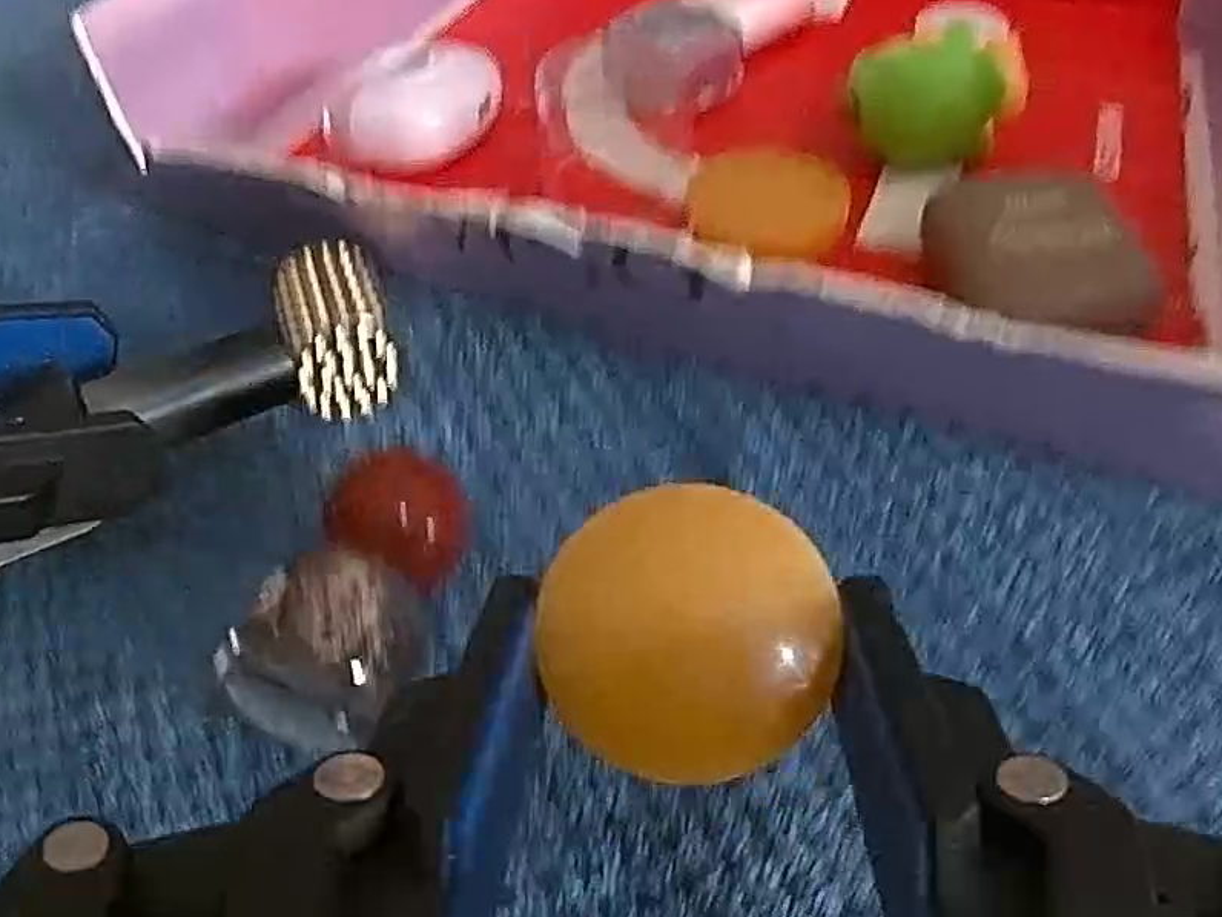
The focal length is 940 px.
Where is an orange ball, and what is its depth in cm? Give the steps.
Pixel: (685, 612)
Endpoints: (535, 634), (842, 634)
Apparent size = 842 - 535 = 307 px
Actual size ≈ 3.5 cm
Distance = focal length × actual size / apparent size = 940 × 3.5 / 307 = 10.7 cm
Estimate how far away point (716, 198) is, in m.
0.208
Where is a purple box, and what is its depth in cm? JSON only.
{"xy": [217, 57], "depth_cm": 25.5}
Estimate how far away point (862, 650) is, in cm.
9.7
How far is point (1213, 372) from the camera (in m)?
0.136
